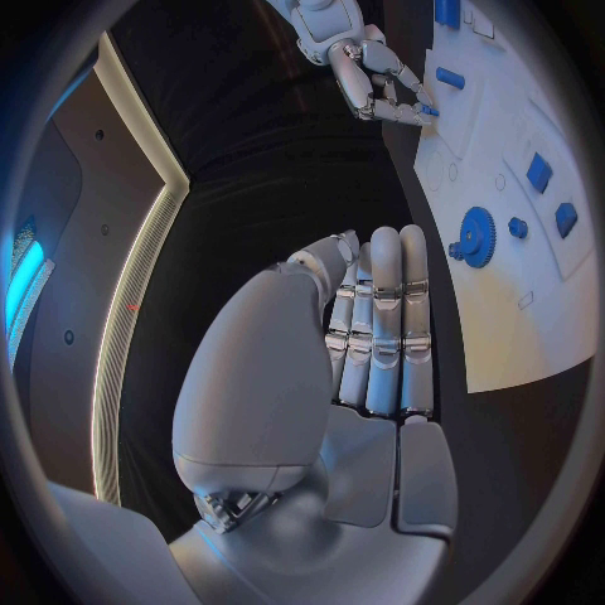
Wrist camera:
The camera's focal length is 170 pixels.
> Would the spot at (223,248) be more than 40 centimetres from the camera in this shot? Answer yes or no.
yes
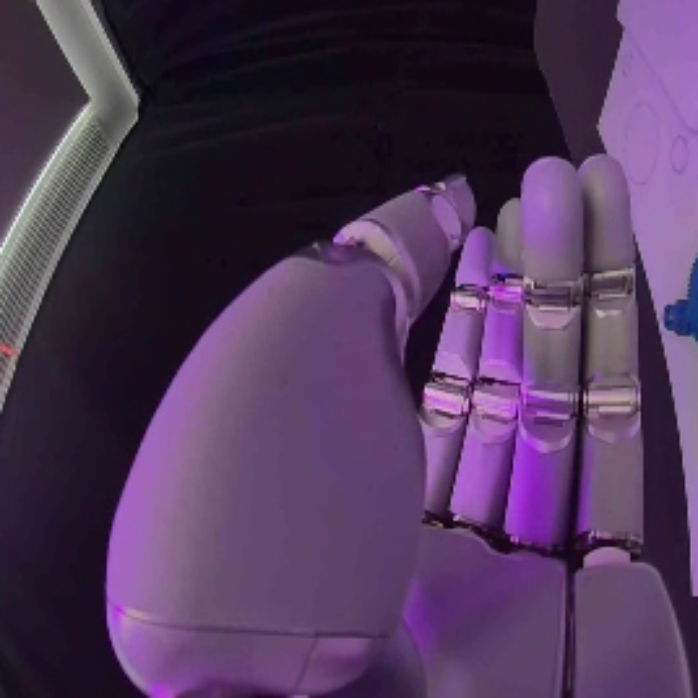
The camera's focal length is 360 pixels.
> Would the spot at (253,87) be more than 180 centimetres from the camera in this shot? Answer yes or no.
no
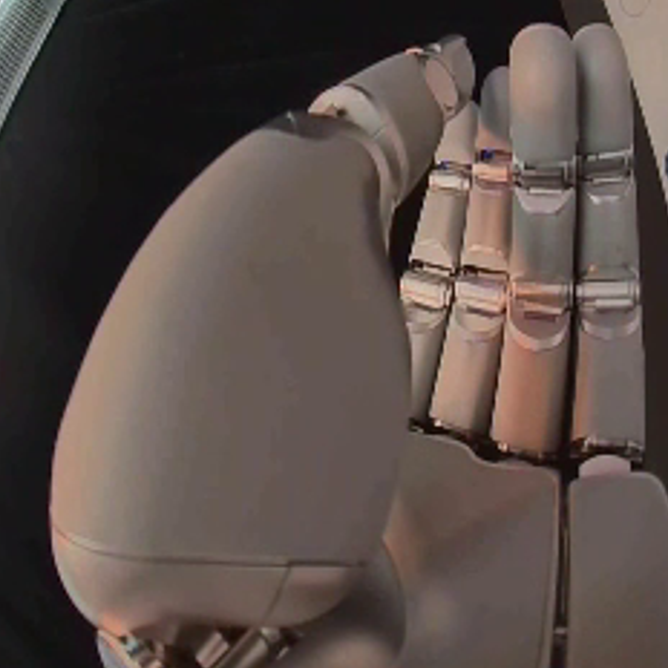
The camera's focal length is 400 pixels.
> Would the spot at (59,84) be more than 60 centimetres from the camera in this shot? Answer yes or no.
yes
